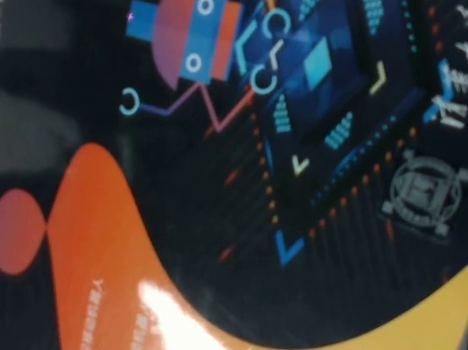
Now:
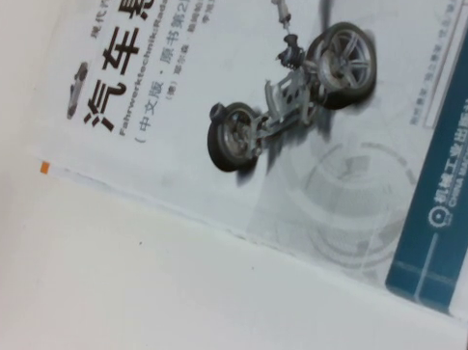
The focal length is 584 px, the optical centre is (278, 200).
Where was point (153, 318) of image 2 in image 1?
out of view
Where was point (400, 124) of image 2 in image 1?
out of view
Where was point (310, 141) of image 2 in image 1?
out of view
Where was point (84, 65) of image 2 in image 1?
out of view
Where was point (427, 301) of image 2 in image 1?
out of view
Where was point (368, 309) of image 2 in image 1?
out of view
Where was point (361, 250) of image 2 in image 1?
out of view
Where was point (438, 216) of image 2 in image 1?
out of view
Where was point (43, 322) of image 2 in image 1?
out of view
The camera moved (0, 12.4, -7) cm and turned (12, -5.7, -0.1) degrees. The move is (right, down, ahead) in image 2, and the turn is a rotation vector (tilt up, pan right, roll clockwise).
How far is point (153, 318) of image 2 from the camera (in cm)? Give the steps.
Same point in image 1: out of view, so can't triangulate
Depth by eye ≈ 28.9 cm
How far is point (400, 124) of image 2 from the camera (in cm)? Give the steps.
Same point in image 1: out of view, so can't triangulate
Depth by eye ≈ 19.0 cm
